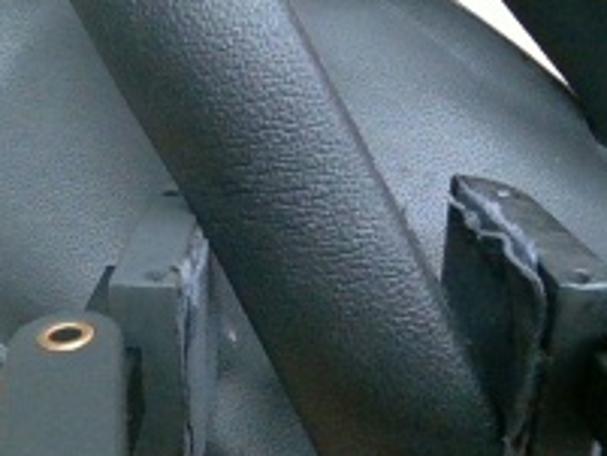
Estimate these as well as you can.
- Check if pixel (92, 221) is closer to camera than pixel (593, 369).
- no
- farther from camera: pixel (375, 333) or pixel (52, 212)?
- pixel (52, 212)
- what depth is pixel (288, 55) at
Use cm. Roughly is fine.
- ~7 cm
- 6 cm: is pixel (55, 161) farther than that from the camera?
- yes
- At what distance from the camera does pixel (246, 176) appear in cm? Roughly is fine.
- ~7 cm
